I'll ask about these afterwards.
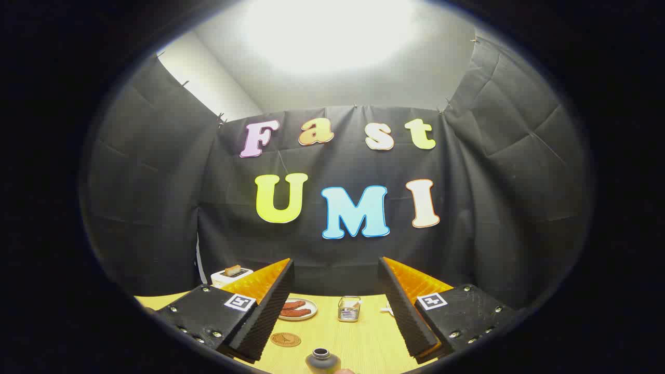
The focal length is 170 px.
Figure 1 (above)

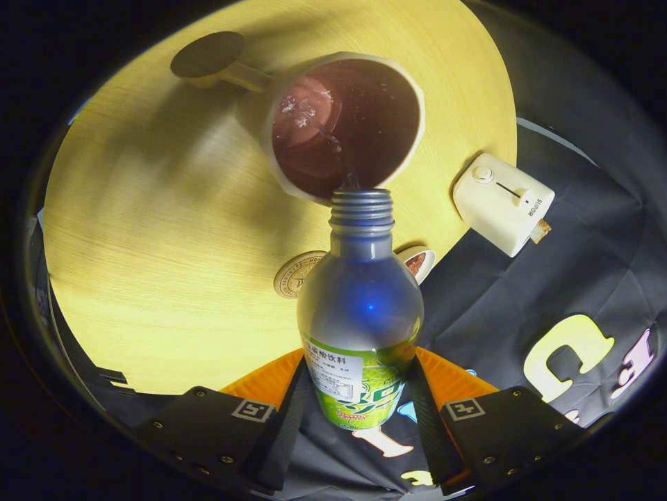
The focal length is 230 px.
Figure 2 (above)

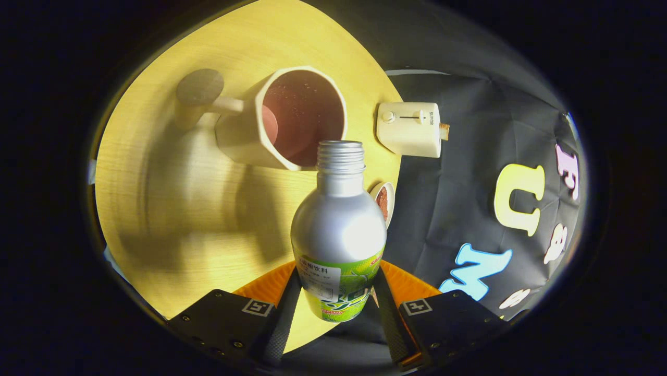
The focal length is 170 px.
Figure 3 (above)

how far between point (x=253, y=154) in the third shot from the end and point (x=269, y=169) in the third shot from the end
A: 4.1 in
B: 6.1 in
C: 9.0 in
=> C
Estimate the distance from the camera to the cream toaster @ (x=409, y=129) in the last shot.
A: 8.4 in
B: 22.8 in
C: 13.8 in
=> C
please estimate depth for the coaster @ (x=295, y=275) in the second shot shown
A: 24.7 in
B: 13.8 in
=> B
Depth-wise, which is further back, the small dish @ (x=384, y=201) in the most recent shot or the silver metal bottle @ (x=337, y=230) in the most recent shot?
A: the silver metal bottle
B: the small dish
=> B
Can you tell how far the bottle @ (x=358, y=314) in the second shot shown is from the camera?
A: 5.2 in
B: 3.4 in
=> B
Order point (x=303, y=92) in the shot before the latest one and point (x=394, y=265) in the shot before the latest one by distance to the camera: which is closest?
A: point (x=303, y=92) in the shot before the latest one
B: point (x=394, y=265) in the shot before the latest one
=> B
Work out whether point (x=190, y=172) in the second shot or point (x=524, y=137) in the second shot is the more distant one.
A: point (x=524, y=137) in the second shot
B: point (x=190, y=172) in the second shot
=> A
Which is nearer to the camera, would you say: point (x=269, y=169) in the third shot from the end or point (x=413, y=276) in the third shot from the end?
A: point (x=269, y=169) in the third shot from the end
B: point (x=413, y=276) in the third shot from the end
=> B
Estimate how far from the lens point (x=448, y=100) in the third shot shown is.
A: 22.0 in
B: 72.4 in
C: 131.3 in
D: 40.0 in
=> A
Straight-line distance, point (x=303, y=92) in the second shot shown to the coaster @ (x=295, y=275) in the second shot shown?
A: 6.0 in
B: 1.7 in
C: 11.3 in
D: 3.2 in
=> C
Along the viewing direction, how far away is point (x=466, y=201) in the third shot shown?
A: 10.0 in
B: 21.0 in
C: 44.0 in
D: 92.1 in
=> B
